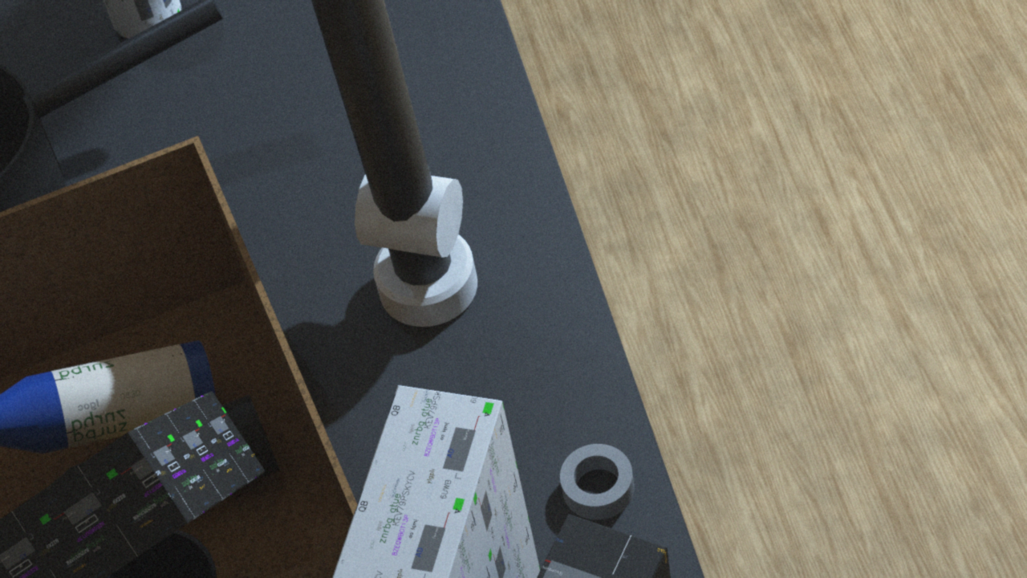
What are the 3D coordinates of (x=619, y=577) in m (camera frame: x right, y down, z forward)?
(0.061, 0.165, 1.122)

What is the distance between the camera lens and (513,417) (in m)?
1.452

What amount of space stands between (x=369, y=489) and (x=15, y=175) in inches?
23.27

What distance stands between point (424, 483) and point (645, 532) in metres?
0.336

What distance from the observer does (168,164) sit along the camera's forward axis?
1.429 meters

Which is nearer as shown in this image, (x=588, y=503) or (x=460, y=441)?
(x=460, y=441)

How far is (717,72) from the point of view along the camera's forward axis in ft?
8.112

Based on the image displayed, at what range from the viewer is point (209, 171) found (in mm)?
1405

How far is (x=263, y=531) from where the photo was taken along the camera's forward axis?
1415 mm

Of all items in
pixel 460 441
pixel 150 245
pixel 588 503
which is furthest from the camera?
pixel 150 245

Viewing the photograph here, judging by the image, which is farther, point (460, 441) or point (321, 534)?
point (321, 534)

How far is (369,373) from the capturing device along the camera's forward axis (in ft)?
4.892

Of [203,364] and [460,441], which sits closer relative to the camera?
[460,441]

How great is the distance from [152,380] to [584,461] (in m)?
0.317

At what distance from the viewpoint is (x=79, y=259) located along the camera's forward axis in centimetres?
146.5

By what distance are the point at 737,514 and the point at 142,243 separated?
2.781 feet

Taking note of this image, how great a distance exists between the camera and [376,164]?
54.14 inches

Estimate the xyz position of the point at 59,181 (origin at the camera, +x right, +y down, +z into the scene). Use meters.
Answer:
(-0.377, -0.089, 1.624)

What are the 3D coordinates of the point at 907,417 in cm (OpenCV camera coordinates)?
(43.1, 14.0, 213.7)

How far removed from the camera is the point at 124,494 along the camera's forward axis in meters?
1.132

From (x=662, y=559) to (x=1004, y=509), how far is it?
3.364ft

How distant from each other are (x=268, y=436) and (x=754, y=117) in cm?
111.8

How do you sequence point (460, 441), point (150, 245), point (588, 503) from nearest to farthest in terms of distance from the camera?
point (460, 441) → point (588, 503) → point (150, 245)
